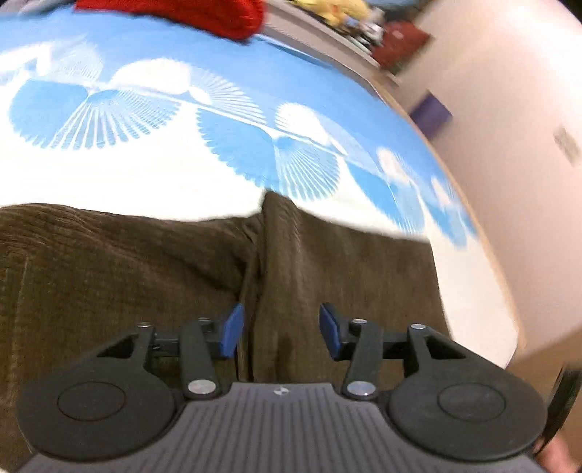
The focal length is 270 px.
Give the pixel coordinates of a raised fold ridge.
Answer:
(269, 233)

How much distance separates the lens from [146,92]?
0.297 meters

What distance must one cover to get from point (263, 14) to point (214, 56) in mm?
263

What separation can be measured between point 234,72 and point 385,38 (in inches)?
47.36

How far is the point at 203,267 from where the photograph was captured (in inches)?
7.26

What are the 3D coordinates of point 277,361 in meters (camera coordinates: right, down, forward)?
(-0.003, 0.075, 0.157)

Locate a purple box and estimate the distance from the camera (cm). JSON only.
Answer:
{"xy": [431, 113], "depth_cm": 112.1}

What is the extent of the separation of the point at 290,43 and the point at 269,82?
0.546m

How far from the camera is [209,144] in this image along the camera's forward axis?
30.2 centimetres

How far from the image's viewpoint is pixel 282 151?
37.5 centimetres

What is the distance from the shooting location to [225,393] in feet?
0.198

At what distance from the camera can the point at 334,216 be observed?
34.6 cm

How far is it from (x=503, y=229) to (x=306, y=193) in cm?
112.9

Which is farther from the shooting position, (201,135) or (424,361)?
(201,135)

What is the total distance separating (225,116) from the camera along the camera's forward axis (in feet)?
1.157

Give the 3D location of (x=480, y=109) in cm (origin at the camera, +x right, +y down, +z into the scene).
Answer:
(102.4, -68.0, 98.9)

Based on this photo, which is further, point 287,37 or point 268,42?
point 287,37

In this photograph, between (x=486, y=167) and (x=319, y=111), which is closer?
(x=319, y=111)

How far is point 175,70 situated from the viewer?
1.190ft
